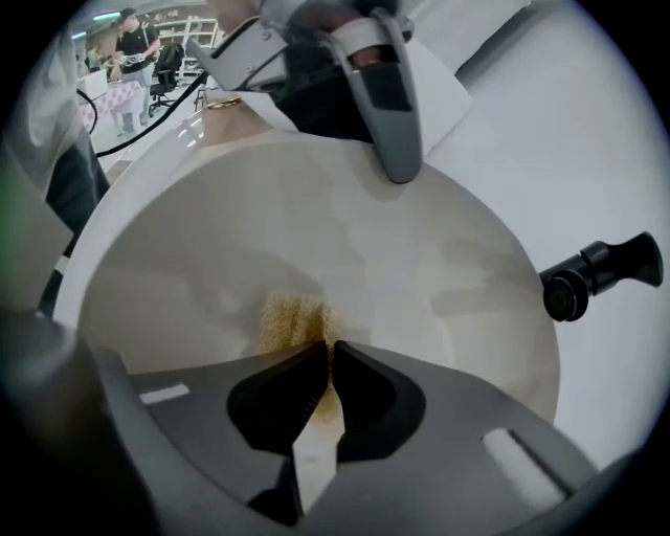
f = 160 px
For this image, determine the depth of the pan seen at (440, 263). 5.3 in
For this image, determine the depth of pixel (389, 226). 5.2 in
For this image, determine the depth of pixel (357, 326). 5.3 in
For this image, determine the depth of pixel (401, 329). 5.5 in
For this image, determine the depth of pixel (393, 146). 3.1 in
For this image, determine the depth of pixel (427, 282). 5.6 in
